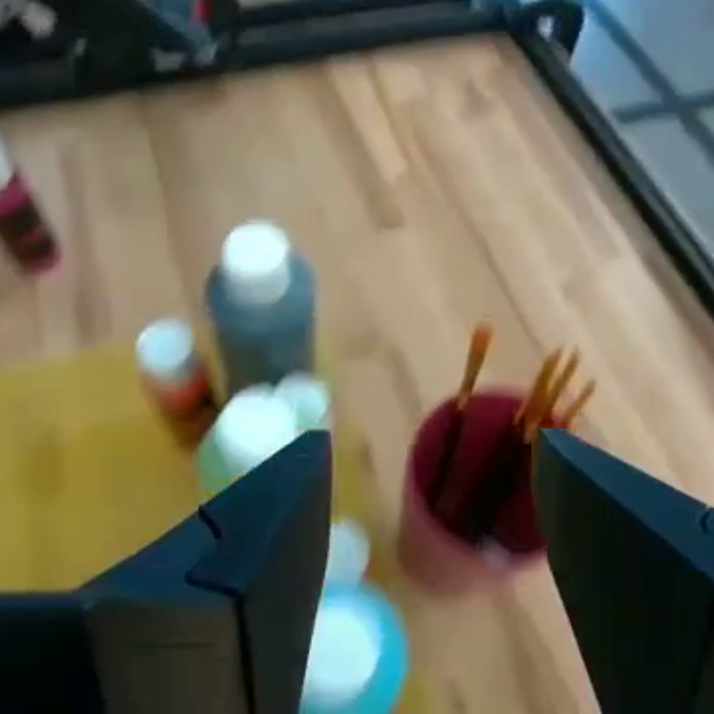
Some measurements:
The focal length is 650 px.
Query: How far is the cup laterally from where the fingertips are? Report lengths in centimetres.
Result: right: 1.6 cm
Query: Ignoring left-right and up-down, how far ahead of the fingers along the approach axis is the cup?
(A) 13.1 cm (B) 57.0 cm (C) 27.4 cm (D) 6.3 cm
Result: (A) 13.1 cm
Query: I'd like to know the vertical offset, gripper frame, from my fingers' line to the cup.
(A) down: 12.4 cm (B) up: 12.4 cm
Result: (A) down: 12.4 cm
